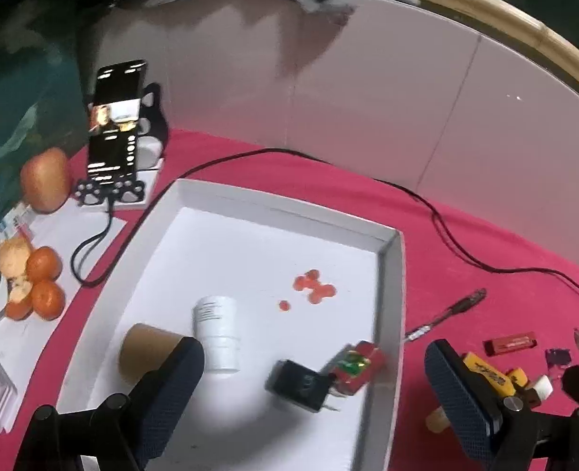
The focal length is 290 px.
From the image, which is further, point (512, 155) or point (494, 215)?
point (494, 215)

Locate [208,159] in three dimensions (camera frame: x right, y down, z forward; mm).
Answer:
(-115, -108, 397)

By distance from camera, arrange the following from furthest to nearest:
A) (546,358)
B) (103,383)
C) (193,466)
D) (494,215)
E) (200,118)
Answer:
(200,118) > (494,215) > (546,358) > (103,383) > (193,466)

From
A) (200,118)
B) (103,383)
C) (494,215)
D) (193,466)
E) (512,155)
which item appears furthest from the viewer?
(200,118)

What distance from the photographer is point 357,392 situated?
0.718 feet

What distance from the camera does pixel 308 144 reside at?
0.401 metres

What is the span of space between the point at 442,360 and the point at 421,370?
18.2 cm

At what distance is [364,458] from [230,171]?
0.361 m

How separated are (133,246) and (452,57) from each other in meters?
0.391

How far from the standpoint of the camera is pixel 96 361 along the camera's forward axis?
20.4cm

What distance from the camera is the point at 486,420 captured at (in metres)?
0.055

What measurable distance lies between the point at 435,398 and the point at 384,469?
99 millimetres

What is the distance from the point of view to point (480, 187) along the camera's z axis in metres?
0.346

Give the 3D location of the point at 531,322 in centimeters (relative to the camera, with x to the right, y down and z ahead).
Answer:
(30.7, 10.4, 26.6)

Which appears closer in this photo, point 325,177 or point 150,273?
point 150,273

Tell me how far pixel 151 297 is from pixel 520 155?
469mm

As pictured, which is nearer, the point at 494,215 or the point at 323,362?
the point at 323,362

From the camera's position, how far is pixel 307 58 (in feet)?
1.022

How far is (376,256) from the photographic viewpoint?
12.34 inches

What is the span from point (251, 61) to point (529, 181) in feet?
1.344

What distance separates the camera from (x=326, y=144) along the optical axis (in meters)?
0.391

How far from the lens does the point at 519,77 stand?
22.5 cm

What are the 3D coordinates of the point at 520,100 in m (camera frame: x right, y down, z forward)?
(0.269, -0.174, 0.242)
